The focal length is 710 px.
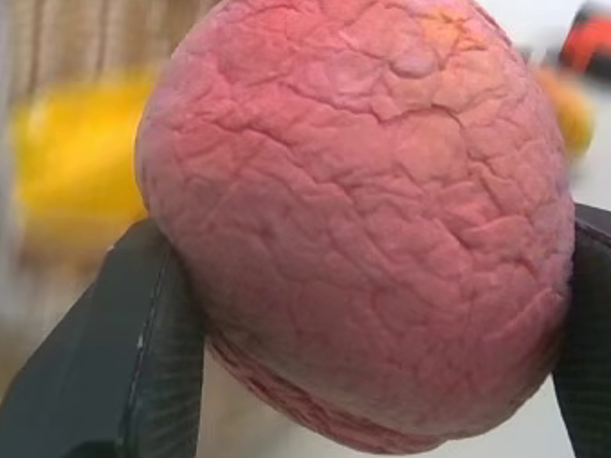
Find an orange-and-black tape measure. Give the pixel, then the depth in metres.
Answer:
(606, 42), 0.504 metres

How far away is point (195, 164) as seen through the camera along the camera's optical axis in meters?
0.08

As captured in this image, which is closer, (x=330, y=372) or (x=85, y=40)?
(x=330, y=372)

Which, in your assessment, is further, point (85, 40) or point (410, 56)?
point (85, 40)

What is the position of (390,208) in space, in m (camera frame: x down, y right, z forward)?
(-0.002, 0.009, 0.073)

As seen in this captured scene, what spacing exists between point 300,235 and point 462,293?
0.02 meters

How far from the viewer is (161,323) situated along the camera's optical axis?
0.07 metres

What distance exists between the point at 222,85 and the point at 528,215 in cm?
3.7

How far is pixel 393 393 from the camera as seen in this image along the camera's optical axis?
78mm

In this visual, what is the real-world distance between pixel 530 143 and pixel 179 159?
39mm

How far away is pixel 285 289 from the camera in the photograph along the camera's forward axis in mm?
76

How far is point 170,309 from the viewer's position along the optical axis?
0.07 metres

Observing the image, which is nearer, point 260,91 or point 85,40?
point 260,91

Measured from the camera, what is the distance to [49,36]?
1.077ft

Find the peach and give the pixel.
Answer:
[363,192]

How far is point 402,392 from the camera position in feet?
0.26

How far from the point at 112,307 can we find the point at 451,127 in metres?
0.04

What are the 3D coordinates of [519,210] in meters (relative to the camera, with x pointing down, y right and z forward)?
(-0.002, 0.023, 0.077)

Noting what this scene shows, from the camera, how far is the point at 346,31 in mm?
78
